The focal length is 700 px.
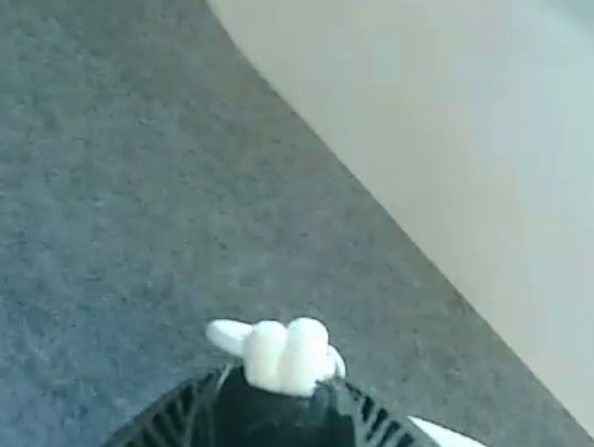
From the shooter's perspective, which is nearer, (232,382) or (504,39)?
(232,382)

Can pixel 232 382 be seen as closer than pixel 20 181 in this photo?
Yes

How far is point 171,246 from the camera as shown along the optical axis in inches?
18.51

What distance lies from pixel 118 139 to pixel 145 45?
13.8cm

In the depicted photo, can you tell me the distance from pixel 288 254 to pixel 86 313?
0.16m

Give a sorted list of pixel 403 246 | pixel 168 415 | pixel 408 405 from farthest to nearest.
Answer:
pixel 403 246
pixel 408 405
pixel 168 415

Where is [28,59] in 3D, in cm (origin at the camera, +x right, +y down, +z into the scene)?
(-20.4, -12.4, 54.9)

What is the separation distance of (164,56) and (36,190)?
0.21m

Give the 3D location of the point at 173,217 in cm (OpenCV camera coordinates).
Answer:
(-8.6, -0.4, 49.0)

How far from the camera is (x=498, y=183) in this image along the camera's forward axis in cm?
51.2

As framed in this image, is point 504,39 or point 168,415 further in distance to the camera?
point 504,39

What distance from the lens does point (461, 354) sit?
502mm

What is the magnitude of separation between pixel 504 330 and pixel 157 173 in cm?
28.7

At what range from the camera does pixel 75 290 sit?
0.42 m

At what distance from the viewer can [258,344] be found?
0.11 meters

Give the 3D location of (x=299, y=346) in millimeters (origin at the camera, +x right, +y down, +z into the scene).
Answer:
(0, 19, 109)

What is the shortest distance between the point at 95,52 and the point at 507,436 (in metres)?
0.44

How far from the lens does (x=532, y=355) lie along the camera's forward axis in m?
0.52

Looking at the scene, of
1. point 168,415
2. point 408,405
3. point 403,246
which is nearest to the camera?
point 168,415

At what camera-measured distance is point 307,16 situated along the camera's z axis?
62.2cm

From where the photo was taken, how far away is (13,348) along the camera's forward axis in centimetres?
37.5

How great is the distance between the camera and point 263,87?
25.73 inches

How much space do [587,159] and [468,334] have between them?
15.2 cm
